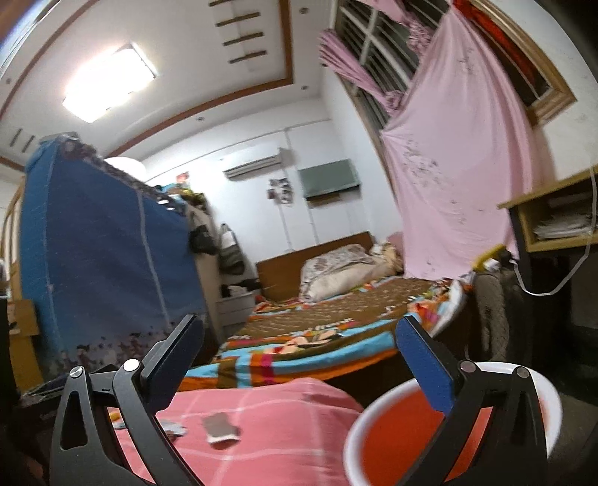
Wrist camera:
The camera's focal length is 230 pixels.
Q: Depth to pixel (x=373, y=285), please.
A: approximately 189 cm
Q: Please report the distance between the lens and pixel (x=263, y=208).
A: approximately 286 cm
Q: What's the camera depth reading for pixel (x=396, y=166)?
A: approximately 167 cm
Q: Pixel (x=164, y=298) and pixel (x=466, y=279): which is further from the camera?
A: pixel (x=164, y=298)
